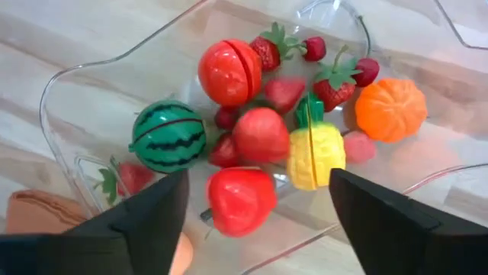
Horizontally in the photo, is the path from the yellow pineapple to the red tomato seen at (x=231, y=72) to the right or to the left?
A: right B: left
B
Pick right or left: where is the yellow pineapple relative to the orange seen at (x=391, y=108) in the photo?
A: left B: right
A
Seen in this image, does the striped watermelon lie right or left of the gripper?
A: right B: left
B
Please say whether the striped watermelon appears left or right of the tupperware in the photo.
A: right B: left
A
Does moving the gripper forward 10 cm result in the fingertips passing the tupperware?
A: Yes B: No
B
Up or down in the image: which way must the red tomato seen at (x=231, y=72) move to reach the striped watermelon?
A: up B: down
B
